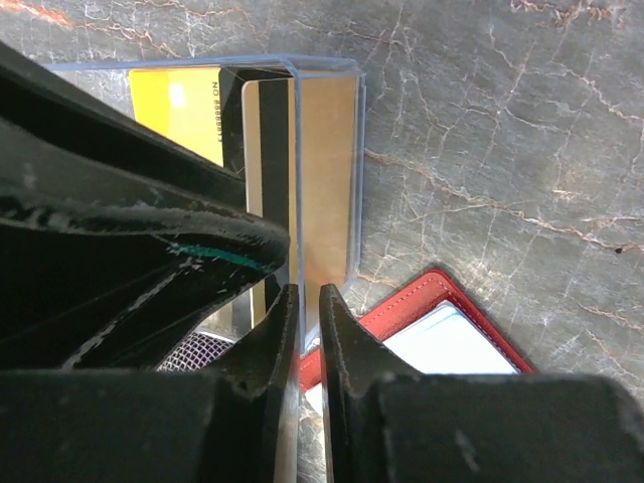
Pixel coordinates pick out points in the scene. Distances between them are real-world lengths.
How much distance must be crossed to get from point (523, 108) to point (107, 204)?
0.453 ft

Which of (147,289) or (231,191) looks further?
(231,191)

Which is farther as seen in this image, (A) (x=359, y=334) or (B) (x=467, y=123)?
(B) (x=467, y=123)

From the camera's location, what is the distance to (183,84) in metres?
0.19

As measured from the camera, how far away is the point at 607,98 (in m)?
0.14

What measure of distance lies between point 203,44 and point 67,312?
147 millimetres

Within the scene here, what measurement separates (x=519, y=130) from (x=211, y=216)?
116mm

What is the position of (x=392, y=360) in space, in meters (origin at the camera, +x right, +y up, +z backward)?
(0.013, -0.023, -0.083)

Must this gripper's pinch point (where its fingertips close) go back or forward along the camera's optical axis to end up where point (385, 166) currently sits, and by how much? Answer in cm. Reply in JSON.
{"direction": "forward", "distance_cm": 2.5}

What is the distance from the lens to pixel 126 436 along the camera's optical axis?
31 millimetres

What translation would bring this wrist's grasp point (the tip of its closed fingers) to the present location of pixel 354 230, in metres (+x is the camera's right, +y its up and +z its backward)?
(0.018, 0.022, -0.040)

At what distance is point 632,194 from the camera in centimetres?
14.5

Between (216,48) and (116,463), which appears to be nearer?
(116,463)

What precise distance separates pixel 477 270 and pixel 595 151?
2.30 inches

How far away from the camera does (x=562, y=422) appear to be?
0.104 feet

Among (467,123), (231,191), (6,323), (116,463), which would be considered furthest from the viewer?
(467,123)

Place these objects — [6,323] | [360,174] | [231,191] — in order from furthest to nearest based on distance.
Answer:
[360,174]
[231,191]
[6,323]

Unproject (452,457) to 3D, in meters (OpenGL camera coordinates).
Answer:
(0.009, -0.015, -0.030)

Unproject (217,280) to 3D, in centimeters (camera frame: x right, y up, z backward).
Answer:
(-2.5, -0.9, -10.5)

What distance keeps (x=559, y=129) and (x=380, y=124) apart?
0.06m

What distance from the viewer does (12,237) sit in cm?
6.0

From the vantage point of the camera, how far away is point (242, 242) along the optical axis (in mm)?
99

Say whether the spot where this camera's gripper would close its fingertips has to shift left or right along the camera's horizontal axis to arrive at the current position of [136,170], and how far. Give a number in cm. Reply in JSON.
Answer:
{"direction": "left", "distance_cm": 3.6}

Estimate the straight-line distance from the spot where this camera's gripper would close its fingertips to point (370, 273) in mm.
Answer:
51

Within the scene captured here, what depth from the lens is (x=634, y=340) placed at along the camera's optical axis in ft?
0.53

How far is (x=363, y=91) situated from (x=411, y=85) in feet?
0.06

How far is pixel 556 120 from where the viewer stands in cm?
14.5
